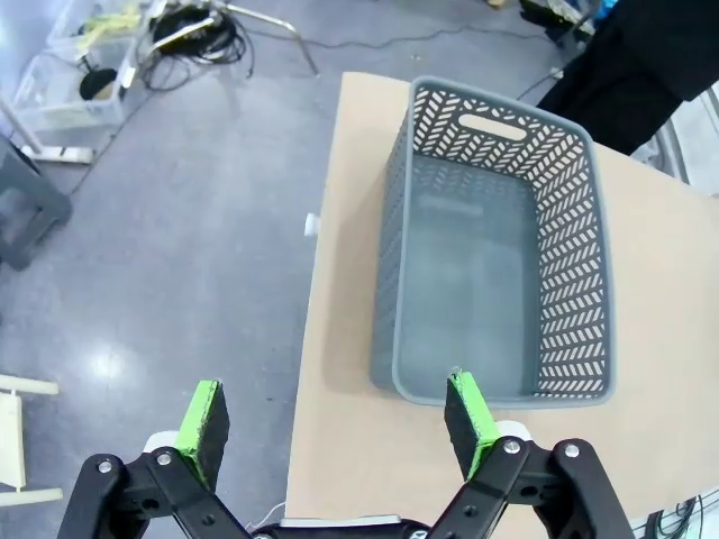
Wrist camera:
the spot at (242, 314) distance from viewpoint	124 cm
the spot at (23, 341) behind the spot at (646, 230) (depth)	50 cm
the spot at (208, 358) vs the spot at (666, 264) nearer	the spot at (666, 264)
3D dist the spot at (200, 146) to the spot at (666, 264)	144 cm
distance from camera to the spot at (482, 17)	190 cm
